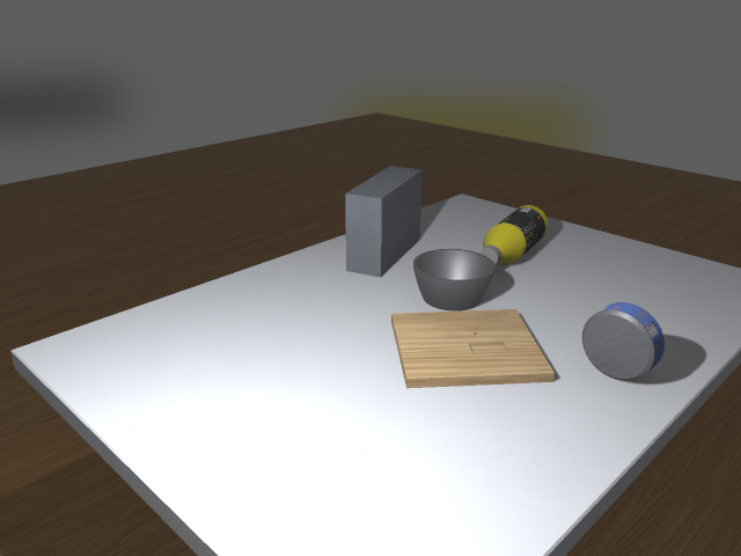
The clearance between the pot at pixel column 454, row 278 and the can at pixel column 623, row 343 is 16.0 cm.
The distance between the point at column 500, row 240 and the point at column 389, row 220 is 17.4 cm.
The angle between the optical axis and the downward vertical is 65°.
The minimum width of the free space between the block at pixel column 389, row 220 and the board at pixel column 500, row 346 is 14.4 cm.
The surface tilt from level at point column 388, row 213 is 90°.
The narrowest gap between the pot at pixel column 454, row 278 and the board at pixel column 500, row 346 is 1.8 cm.
